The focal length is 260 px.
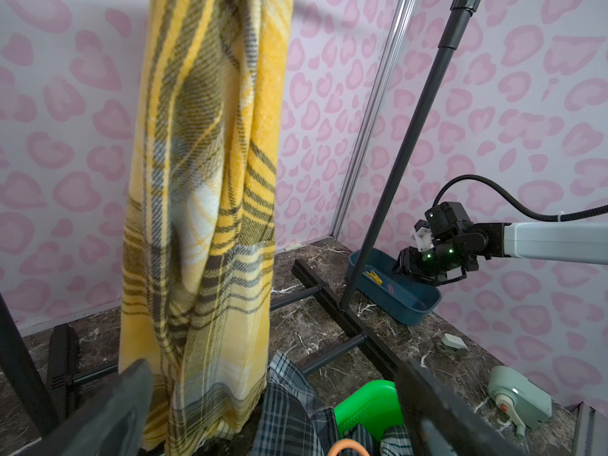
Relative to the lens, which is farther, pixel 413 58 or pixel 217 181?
pixel 413 58

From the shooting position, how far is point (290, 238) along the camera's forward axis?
0.901 m

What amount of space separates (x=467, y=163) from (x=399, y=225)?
25.2cm

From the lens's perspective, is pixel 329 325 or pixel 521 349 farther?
pixel 521 349

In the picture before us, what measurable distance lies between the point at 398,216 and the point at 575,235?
48.1 centimetres

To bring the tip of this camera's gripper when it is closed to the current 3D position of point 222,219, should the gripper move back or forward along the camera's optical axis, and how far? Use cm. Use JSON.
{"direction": "forward", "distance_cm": 2.1}

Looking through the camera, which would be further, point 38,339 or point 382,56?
point 382,56

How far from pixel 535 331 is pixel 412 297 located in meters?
0.267

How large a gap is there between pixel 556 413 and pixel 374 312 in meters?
0.389

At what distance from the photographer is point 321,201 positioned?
3.020ft

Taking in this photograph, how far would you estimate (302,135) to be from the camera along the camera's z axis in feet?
2.380

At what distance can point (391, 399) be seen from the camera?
1.399ft

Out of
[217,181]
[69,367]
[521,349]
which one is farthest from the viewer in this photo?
[521,349]

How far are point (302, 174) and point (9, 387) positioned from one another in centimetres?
75.2

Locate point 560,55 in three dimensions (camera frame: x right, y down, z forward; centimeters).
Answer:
(50.6, -32.2, 57.5)

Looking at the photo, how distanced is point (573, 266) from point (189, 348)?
0.798 metres

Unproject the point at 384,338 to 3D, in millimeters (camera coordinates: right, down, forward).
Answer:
(190, 251, 648)

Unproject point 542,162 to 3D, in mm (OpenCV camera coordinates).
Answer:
(511, -135, 622)

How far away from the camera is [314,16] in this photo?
59.2 cm

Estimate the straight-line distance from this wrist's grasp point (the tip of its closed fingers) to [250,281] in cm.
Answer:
6.1

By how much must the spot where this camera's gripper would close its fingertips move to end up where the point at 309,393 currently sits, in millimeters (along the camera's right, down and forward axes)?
(18, 222, 359)

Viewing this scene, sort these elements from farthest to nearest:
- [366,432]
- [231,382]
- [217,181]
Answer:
[366,432] → [231,382] → [217,181]

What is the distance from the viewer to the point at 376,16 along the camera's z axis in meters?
0.708

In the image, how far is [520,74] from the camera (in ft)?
2.032

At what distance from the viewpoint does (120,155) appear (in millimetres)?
440

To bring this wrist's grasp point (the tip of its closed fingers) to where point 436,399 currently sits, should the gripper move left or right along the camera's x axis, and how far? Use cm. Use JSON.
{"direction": "right", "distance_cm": 4.8}

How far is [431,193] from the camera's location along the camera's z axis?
794mm
